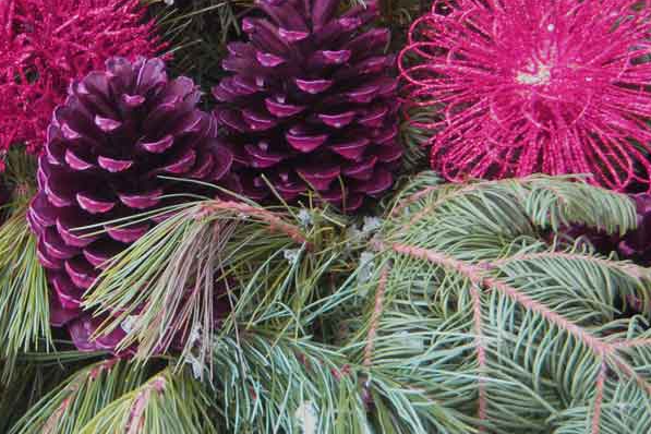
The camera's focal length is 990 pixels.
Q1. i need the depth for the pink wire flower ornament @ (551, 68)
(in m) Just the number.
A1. 0.333

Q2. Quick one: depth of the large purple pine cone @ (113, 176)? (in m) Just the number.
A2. 0.321

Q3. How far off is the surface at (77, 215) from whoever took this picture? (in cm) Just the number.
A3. 31.5

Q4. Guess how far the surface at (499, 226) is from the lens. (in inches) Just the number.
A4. 12.2

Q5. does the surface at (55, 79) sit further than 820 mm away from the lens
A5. no

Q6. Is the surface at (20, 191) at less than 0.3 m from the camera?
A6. no

